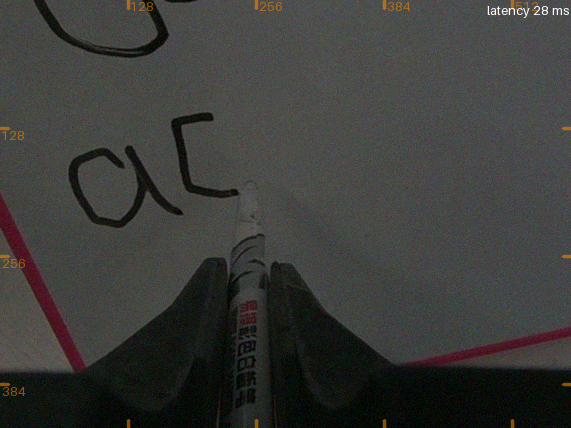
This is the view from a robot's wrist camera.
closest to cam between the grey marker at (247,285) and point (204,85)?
the grey marker at (247,285)
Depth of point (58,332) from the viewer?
24 centimetres
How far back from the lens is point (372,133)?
22 centimetres
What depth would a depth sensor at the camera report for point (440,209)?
24 centimetres
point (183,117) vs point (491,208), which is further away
point (491,208)
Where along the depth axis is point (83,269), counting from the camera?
23 centimetres
